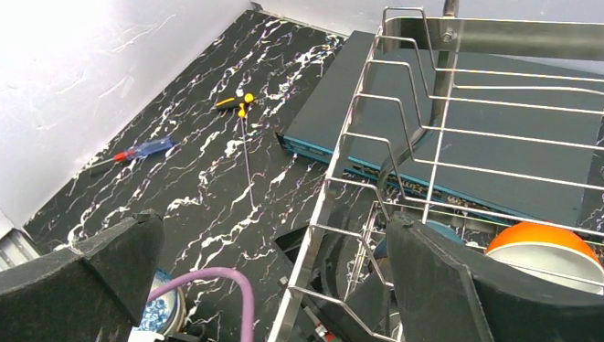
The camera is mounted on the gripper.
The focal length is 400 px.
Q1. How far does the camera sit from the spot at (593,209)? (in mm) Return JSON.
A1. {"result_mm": 560}

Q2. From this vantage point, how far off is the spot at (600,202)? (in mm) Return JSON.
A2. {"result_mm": 563}

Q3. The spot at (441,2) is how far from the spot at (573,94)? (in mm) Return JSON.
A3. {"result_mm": 262}

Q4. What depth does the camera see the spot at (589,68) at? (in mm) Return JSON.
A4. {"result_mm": 633}

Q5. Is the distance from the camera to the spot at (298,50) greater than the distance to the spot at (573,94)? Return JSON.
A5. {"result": true}

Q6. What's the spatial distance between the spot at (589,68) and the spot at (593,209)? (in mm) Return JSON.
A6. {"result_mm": 234}

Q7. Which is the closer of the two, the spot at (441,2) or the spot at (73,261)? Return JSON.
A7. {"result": "spot at (73,261)"}

